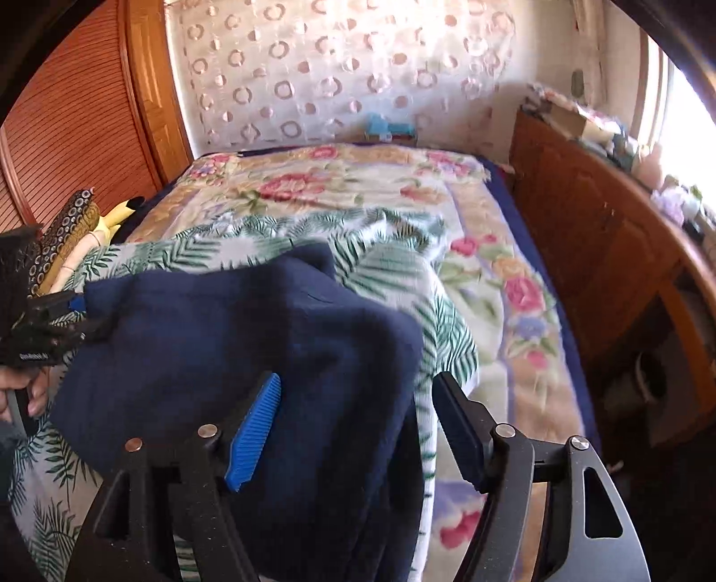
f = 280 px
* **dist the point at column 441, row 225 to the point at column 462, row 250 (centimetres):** 11.1
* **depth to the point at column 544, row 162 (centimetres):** 111.9
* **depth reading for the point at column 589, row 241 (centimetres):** 84.8
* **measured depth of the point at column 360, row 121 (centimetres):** 156.1
